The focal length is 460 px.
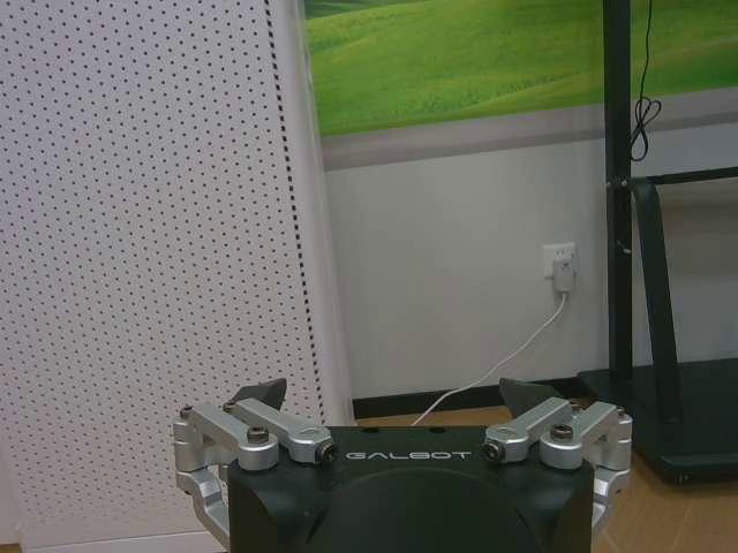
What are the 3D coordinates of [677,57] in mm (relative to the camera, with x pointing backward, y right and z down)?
(-1107, 753, -557)

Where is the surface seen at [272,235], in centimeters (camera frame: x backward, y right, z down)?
(-66.4, -14.3, -7.0)

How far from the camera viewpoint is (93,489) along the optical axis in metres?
0.736

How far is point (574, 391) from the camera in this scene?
1.247 meters

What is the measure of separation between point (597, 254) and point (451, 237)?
15.45 inches

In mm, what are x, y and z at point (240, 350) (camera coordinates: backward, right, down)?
(-694, -199, 103)

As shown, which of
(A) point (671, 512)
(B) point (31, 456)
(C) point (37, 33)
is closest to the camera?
(C) point (37, 33)

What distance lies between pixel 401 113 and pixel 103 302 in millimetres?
809

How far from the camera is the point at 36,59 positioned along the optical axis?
0.619 meters

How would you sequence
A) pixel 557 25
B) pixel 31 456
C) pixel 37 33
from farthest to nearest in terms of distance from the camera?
pixel 557 25 > pixel 31 456 > pixel 37 33

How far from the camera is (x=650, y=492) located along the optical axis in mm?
866

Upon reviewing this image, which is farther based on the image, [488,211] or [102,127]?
[488,211]

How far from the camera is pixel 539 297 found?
122.4 cm

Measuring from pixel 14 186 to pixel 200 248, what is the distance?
0.279 meters

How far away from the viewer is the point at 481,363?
4.138 ft

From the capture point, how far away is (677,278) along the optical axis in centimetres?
120.4

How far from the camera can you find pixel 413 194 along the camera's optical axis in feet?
3.869

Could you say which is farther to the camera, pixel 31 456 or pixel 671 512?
pixel 671 512

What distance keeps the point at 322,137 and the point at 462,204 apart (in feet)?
1.307

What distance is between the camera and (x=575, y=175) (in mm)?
1164

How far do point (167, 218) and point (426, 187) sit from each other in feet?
2.280

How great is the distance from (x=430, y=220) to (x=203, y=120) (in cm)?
68.3
